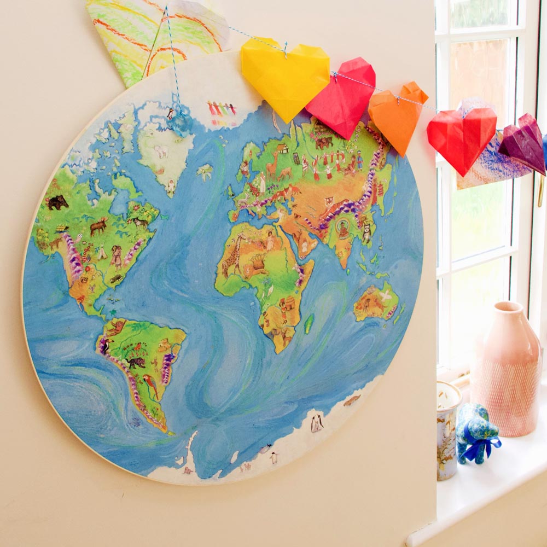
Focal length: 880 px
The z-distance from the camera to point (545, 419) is 155.1 centimeters.
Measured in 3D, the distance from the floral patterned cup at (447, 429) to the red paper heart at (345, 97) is 57.8 centimeters.
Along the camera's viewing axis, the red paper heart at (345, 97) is 105.4 centimeters out.
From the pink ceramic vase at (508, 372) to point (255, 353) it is 53.6 centimeters.
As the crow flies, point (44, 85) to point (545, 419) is 106.2 centimeters.
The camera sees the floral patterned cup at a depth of 136.4 centimeters.
